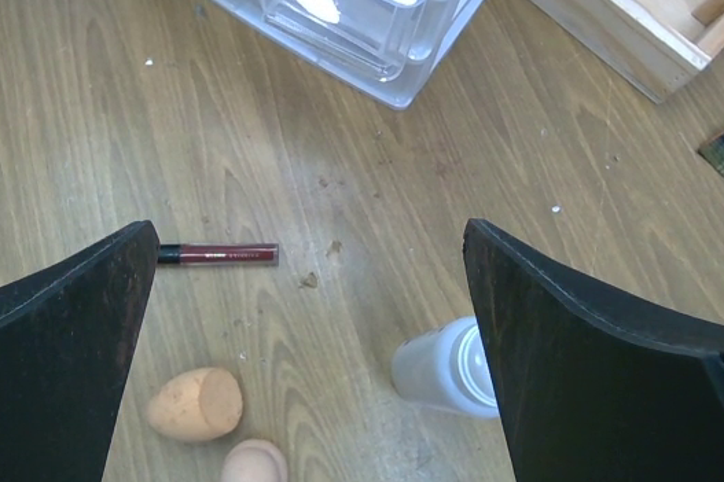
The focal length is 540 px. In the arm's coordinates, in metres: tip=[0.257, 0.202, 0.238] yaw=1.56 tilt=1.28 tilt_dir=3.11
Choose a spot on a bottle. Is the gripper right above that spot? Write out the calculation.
Bottle: pixel (440, 365)
Going straight down, the gripper lands at: (296, 327)
Offset right in the picture ≈ 0.061 m
Offset up in the picture ≈ -0.030 m
Picture right, in the arm's axes = (cos(yaw), sin(yaw)) = (cos(1.56), sin(1.56)) = (0.011, 1.000)
Picture up, in the arm's axes = (-sin(yaw), cos(yaw)) = (-1.000, 0.011)
Move = offset right × picture right + offset up × picture up = 0.061 × (0.011, 1.000) + (-0.030) × (-1.000, 0.011) = (0.031, 0.061) m
Goal = tip + move = (0.257, 0.202) + (0.031, 0.061) = (0.288, 0.263) m
Length of the move = √(0.031² + 0.061²) = 0.068 m
Lined up (within 0.02 m)? 0.068 ≥ 0.02, so no
